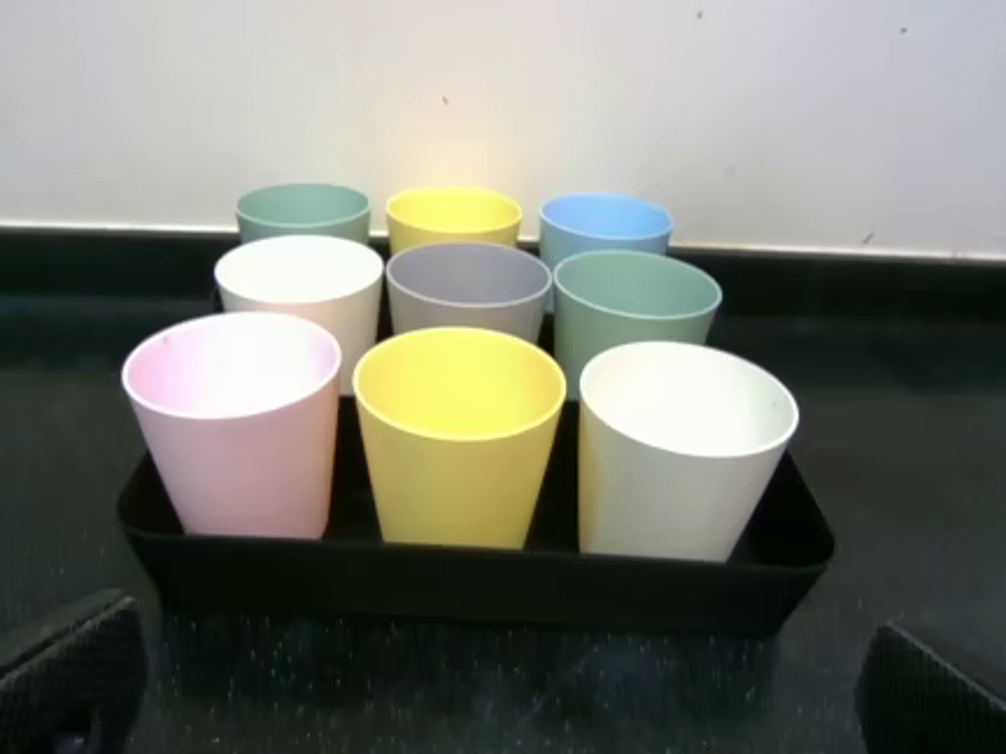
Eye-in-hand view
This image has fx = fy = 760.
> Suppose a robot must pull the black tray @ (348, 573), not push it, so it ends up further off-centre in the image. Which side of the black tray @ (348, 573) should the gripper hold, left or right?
left
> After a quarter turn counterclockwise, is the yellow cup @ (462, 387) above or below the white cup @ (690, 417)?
below
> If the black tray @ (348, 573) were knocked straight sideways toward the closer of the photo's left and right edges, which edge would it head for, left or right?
left
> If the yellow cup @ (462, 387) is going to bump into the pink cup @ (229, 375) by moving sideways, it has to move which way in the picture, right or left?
left
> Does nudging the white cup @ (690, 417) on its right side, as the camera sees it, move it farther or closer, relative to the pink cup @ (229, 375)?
closer
